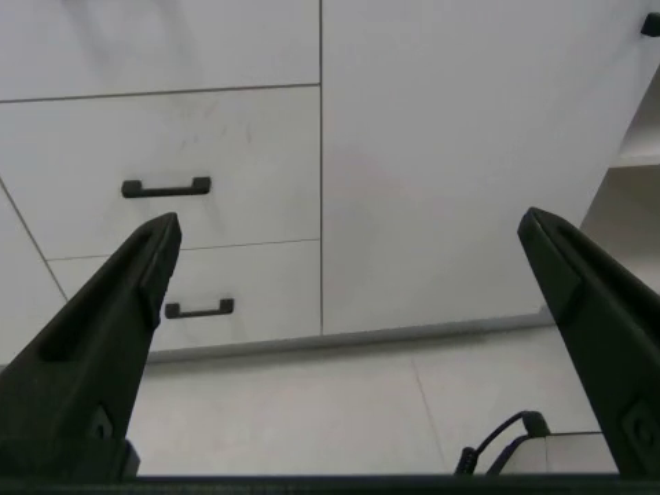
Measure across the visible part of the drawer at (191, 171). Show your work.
Actual size ≈ 36.6 cm
Edges: (4, 182), (317, 164)
Size in pixels = √((317 − 4)² + (182 − 164)²) = 314 px
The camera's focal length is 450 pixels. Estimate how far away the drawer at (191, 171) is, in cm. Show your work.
Distance from the camera = focal length × actual size / size in pixels = 450 × 36.6 / 314 = 52.5 cm
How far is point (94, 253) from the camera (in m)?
0.599
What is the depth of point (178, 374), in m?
0.818
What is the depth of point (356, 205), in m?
0.591
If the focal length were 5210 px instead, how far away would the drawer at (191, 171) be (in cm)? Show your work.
Distance from the camera = focal length × actual size / size in pixels = 5210 × 36.6 / 314 = 607.3 cm
